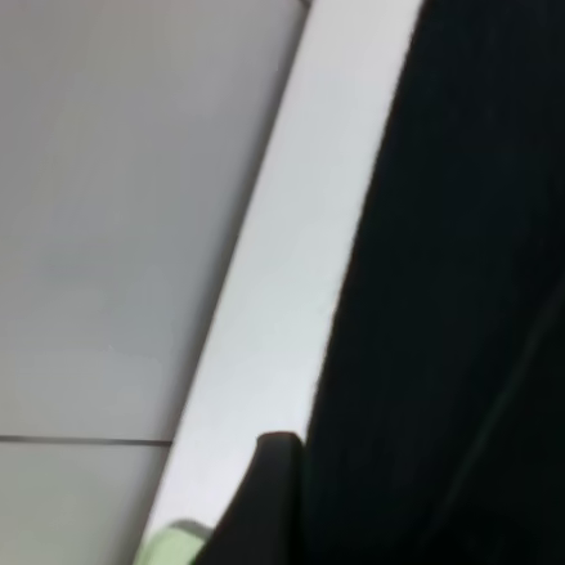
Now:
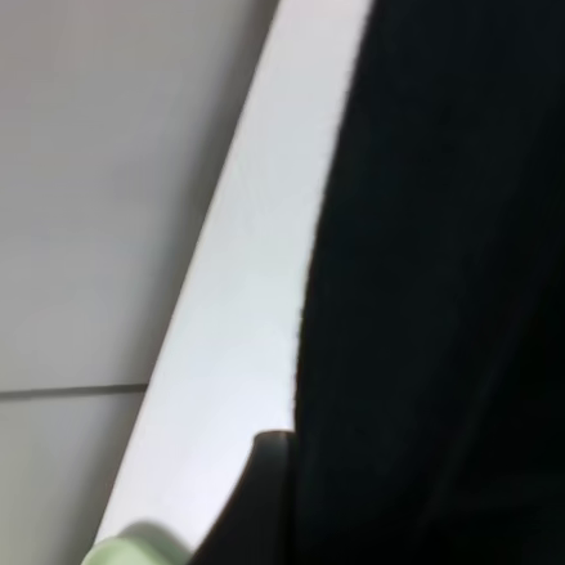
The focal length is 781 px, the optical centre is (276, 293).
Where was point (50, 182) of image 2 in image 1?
[155, 319]
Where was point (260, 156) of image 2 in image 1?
[267, 303]
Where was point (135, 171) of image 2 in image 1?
[195, 314]
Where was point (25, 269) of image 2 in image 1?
[138, 368]
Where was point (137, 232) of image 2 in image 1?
[193, 348]
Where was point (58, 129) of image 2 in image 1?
[161, 291]
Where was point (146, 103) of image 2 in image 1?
[203, 277]
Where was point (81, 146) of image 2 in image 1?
[171, 300]
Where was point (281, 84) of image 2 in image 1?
[277, 266]
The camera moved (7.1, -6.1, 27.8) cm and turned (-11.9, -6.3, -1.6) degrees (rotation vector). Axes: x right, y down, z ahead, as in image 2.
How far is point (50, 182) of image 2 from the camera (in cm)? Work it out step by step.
Same point in image 1: (155, 319)
Lens distortion: small
Corrected for the turn = (155, 319) rotated by (11.9, 6.3, 1.6) degrees = (243, 154)
Parallax in x = 243 - 50 = 193 px
Pixels from centre = 243 - 276 = -33 px
Depth = (focal length * move right - pixels from centre * move ahead) / parallax = (781 * 7.1 - (-33) * 27.8) / 193 = (5545.1 - (-917.4)) / 193 = 6462.5 / 193 = 33.5 cm
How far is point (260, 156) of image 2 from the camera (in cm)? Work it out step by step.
Same point in image 1: (267, 303)
Lens distortion: small
Corrected for the turn = (267, 303) rotated by (11.9, 6.3, 1.6) degrees = (356, 139)
Parallax in x = 356 - 260 = 96 px
Pixels from centre = 356 - 276 = 80 px
Depth = (focal length * move right - pixels from centre * move ahead) / parallax = (781 * 7.1 - 80 * 27.8) / 96 = (5545.1 - 2224) / 96 = 3321.1 / 96 = 34.6 cm
